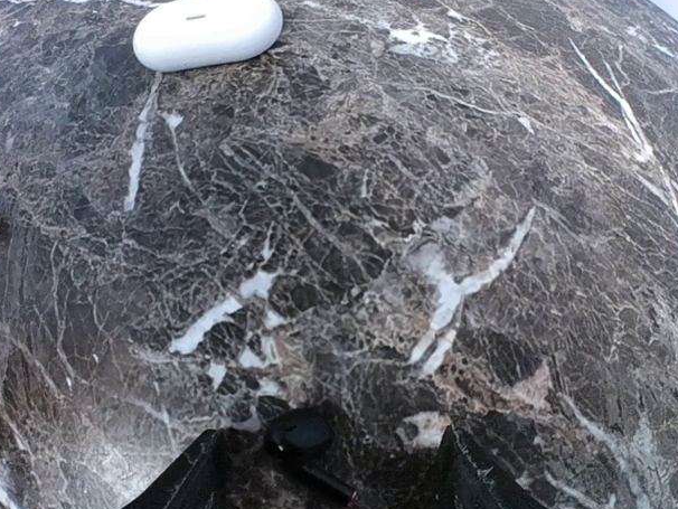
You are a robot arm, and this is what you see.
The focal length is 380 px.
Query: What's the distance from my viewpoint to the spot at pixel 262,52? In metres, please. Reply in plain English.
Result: In this image, the depth of the spot at pixel 262,52 is roughly 0.146 metres.
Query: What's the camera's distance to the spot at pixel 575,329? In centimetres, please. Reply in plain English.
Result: The distance from the camera to the spot at pixel 575,329 is 10.9 centimetres.
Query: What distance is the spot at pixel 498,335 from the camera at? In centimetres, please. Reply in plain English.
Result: Measured from the camera, the spot at pixel 498,335 is 10.9 centimetres away.
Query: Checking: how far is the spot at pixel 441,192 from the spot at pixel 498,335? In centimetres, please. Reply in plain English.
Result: The vector from the spot at pixel 441,192 to the spot at pixel 498,335 has a length of 5.0 centimetres.
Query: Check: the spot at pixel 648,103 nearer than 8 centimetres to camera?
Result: no
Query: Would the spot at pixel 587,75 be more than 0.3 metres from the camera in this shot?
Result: no
